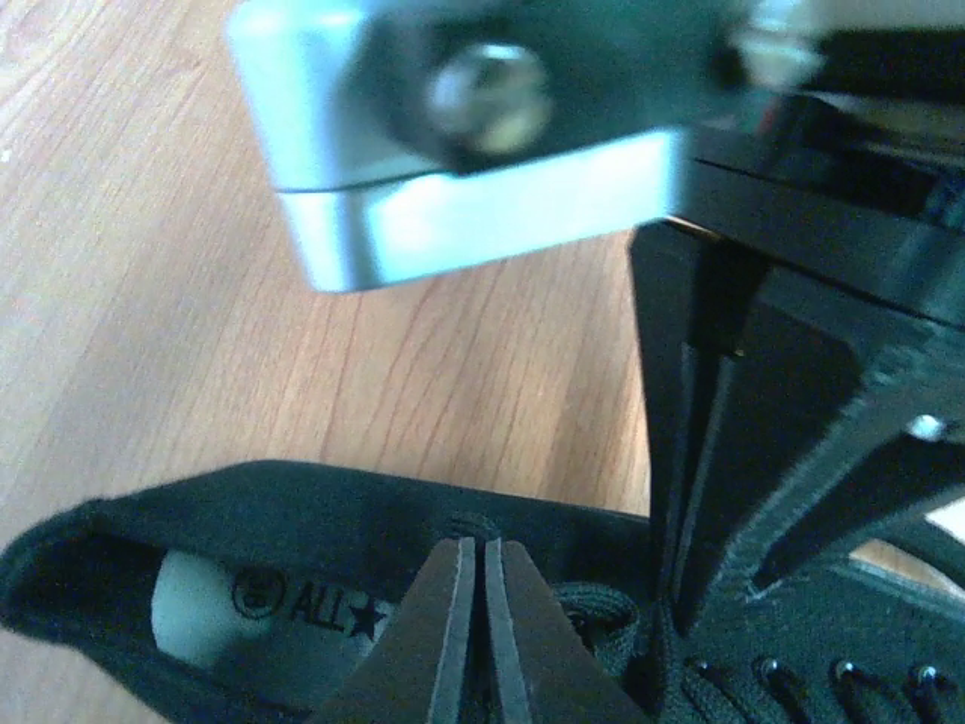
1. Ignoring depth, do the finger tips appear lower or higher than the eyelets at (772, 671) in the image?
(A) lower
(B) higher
(B)
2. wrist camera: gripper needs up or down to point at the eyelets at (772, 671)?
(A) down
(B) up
(A)
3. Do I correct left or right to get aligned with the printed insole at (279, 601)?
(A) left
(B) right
(A)
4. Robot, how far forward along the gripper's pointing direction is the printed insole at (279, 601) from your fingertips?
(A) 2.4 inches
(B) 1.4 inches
(B)
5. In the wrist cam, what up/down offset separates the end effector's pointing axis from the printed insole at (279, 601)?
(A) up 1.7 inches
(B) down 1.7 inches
(B)
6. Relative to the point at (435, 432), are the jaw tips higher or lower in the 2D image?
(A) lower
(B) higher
(A)
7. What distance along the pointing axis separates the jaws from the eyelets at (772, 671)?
0.5 inches
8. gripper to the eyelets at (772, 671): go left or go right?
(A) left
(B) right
(B)
